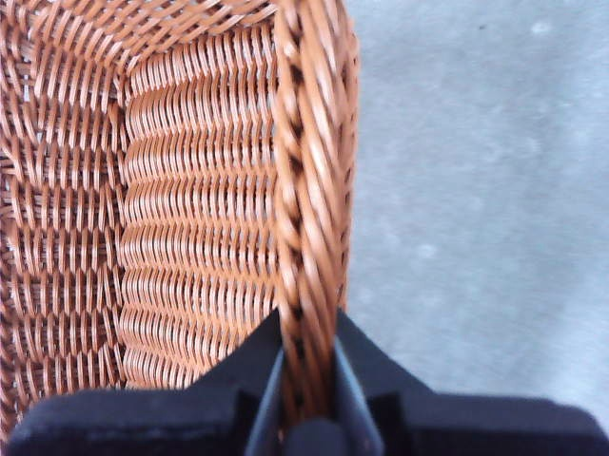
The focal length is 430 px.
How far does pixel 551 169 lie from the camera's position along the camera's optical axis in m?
0.295

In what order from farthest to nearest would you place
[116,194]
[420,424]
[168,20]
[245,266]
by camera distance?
[116,194] → [168,20] → [245,266] → [420,424]

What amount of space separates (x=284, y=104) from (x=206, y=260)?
0.114 m

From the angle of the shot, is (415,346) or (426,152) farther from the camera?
(426,152)

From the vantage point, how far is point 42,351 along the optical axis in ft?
0.681

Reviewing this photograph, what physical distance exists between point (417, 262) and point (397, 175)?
6.8 centimetres

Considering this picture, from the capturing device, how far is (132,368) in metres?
0.225

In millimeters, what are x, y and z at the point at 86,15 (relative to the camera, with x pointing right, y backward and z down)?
(-106, -201, -99)

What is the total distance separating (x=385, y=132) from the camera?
0.332 meters

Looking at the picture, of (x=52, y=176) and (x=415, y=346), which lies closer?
(x=52, y=176)

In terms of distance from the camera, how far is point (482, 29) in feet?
1.071

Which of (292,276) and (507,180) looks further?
(507,180)

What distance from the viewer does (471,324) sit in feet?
0.954

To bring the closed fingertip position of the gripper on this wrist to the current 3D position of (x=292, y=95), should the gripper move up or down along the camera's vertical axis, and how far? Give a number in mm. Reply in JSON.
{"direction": "up", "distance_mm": 54}

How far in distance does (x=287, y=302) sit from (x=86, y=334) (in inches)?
6.96

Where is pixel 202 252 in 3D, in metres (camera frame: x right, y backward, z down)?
(-0.049, -0.192, 0.012)

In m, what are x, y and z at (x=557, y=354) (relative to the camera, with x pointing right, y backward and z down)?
(0.156, -0.274, 0.082)

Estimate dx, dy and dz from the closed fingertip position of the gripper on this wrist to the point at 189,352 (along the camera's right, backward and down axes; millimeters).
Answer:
(-56, -63, 32)

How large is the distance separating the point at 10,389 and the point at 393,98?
30.1cm

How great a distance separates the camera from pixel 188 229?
19.9 centimetres

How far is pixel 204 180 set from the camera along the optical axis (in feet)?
0.638

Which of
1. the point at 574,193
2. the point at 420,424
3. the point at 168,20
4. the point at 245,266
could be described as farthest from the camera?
the point at 574,193

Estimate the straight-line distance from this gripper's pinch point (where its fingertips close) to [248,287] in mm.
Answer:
49

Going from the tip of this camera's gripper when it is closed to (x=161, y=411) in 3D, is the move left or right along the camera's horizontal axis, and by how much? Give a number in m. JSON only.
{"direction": "left", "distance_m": 0.019}

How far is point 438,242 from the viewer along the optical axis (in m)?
0.307

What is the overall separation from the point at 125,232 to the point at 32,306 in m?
0.055

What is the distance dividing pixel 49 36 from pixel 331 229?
0.192m
